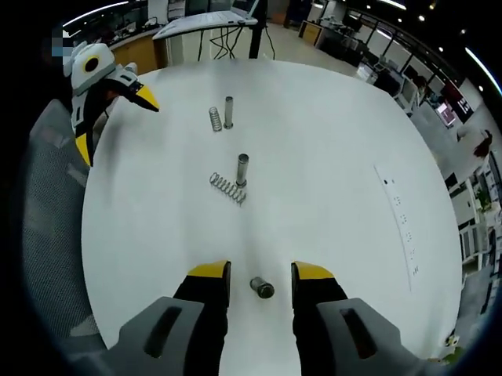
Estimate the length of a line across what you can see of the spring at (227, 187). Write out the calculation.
Real size: about 5.6 cm
Endpoints: (211, 175), (244, 199)
Apparent size = sqrt((244 - 211)^2 + (199 - 175)^2) = 41 px
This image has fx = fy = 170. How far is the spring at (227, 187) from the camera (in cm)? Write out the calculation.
Depth = focal length * real size / apparent size = 170 * 5.6 / 41 = 23.2 cm
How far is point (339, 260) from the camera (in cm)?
19.8
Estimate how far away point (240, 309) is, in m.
0.157
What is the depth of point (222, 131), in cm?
25.6
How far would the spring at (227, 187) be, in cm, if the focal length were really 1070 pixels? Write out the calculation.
Depth = focal length * real size / apparent size = 1070 * 5.6 / 41 = 146.1 cm
